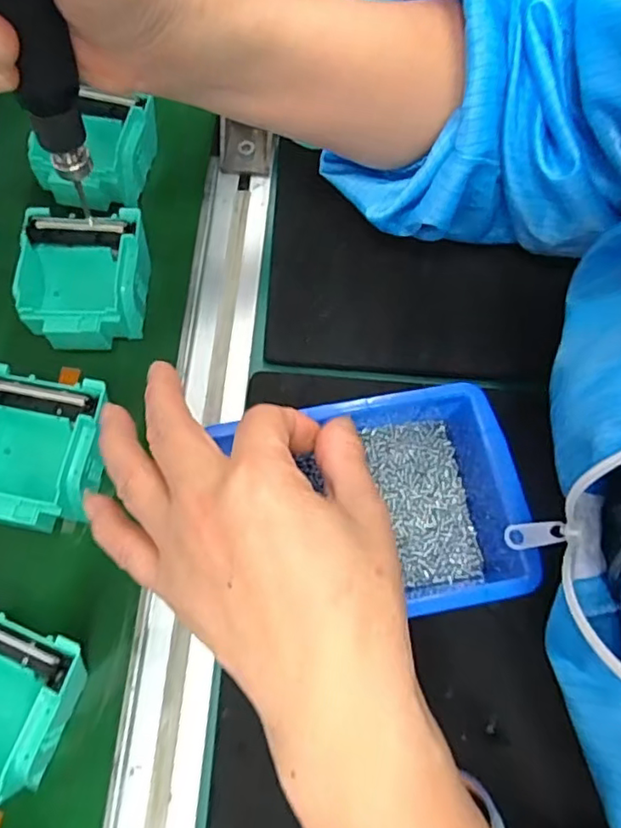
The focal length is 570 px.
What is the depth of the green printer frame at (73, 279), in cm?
36.7
